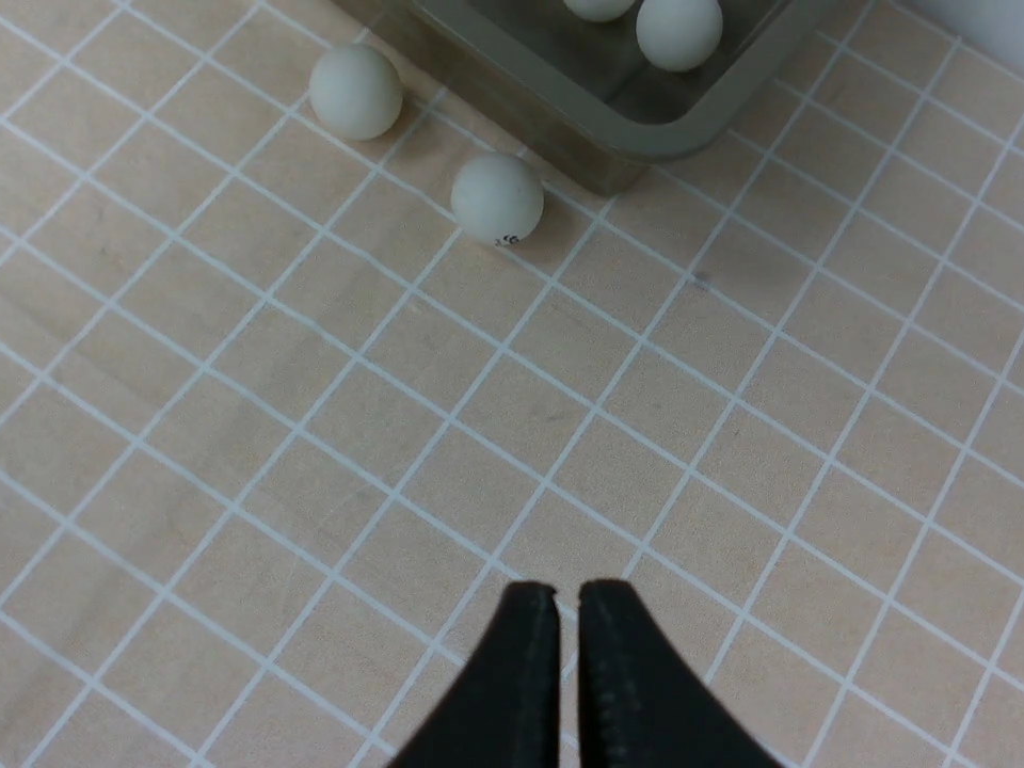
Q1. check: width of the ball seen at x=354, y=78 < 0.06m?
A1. Yes

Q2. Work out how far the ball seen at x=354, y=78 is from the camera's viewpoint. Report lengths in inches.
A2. Its depth is about 16.2in.

